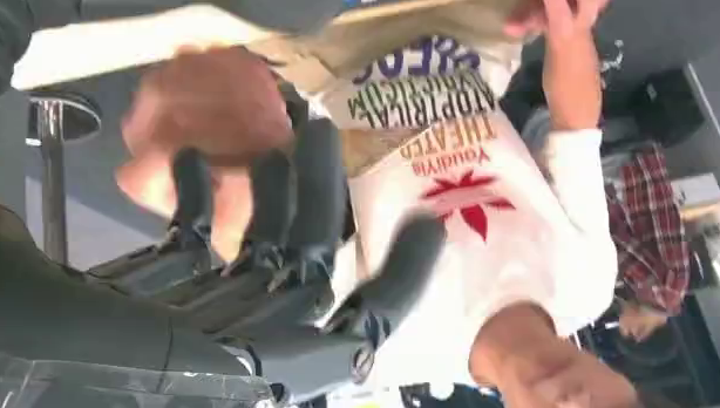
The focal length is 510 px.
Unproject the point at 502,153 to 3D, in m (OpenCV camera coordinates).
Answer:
(0.230, -0.083, 0.835)

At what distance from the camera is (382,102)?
0.835m

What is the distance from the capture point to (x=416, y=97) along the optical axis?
2.744ft

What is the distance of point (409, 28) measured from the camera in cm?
79.3

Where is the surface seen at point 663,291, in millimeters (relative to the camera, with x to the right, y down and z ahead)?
(1243, 360, 2129)

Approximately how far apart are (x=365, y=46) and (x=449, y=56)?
0.143 meters

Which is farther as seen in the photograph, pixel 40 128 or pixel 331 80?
pixel 40 128

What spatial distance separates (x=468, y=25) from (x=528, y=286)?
41.8 cm

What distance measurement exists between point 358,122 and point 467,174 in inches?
7.70

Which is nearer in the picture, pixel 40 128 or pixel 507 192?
pixel 507 192

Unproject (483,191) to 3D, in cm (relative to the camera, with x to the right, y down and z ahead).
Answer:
(19.5, -2.0, 81.6)

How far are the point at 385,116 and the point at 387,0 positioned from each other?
1.110 feet

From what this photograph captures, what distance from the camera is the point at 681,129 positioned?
276.3 cm

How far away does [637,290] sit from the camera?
2.166 m

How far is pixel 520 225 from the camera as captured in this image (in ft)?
2.605

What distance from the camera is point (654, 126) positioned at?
282.7cm

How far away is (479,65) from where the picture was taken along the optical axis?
34.03 inches

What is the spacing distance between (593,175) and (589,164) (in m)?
0.020

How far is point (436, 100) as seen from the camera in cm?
84.0

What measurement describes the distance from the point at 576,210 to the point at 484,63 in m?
0.285
